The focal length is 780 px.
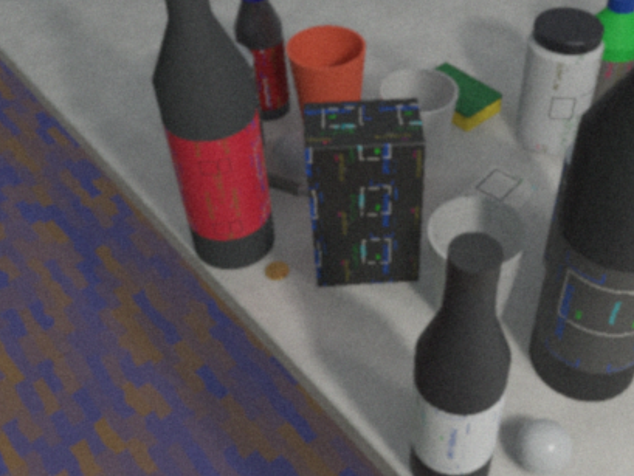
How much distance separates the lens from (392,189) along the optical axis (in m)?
0.618

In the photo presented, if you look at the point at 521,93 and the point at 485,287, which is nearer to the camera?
the point at 485,287

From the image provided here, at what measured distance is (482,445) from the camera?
20.04 inches

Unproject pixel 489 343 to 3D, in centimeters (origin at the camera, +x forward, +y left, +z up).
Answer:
(44.6, -9.9, -6.1)

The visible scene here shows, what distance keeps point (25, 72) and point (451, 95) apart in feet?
1.698

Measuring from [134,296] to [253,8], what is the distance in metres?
0.858

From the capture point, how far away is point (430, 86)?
79.7 centimetres

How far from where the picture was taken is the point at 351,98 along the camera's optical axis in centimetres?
78.0

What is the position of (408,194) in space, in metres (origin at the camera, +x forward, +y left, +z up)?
(0.622, -0.073, 0.035)

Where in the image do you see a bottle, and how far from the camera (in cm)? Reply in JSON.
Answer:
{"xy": [264, 45], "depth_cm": 80.4}

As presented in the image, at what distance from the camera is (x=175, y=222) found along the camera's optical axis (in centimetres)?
77.2

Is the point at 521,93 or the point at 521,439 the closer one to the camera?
the point at 521,439

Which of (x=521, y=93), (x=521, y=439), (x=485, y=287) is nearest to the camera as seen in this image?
(x=485, y=287)

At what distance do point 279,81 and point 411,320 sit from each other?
317 millimetres

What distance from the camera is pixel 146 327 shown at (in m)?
1.468

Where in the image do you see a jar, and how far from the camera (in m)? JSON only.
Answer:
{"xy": [558, 78], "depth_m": 0.733}

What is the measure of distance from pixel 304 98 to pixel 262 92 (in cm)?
7.9

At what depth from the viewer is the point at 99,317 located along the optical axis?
1493 millimetres

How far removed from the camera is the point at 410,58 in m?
0.944
